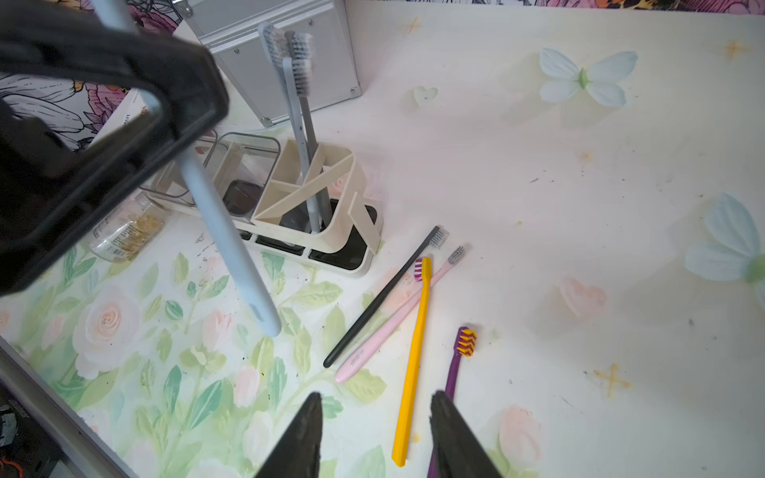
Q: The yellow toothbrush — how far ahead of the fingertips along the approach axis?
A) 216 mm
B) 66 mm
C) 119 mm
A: C
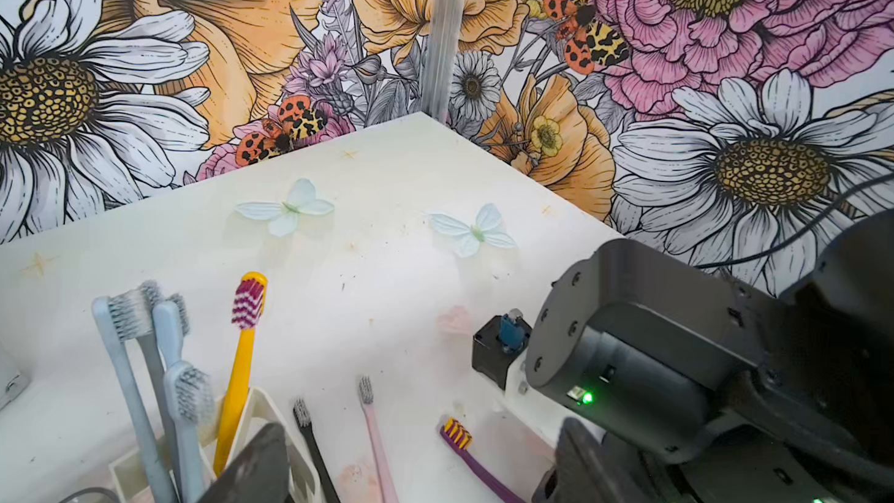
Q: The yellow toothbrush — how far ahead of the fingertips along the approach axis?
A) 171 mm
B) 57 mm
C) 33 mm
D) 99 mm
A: D
